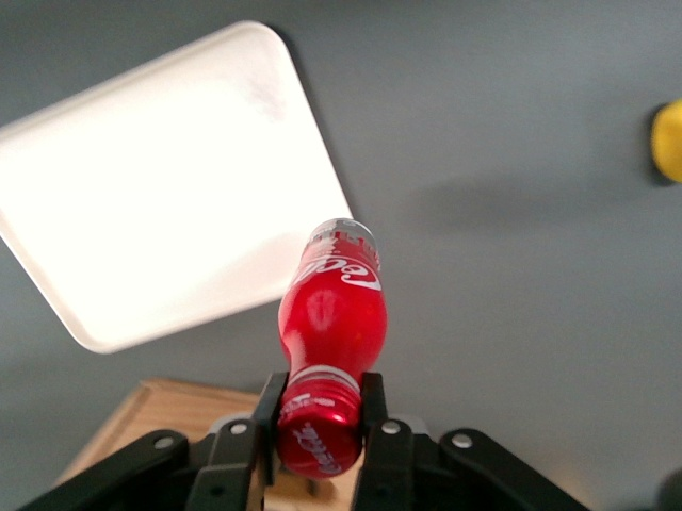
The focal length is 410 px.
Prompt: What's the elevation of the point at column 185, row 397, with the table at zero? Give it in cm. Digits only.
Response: 2.3

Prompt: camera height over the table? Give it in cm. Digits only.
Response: 42.4

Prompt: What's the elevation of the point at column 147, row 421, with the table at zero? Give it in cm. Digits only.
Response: 6.6

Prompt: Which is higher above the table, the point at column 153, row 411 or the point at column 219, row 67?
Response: point at column 153, row 411

